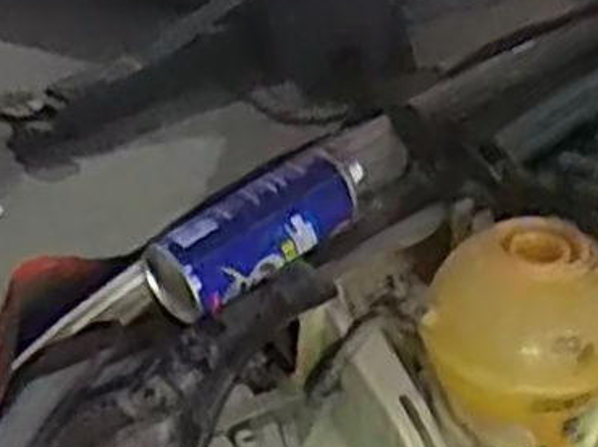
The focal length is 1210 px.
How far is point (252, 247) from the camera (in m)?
0.871
